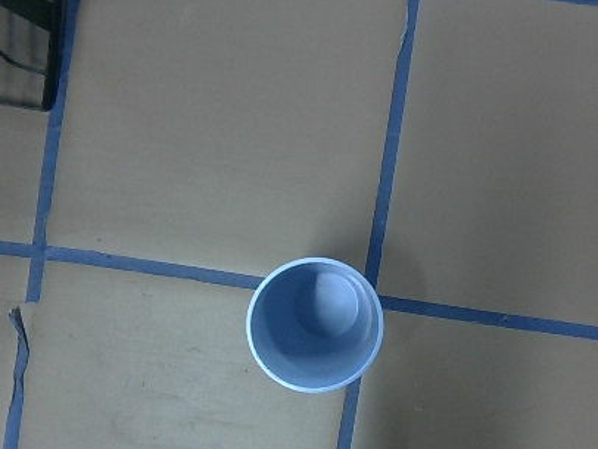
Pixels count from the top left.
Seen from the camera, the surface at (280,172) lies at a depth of 0.499 m.
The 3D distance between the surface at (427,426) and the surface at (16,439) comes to 0.300 m.
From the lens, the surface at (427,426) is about 0.486 m away.
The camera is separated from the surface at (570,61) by 0.481 m.
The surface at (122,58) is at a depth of 0.511 m.
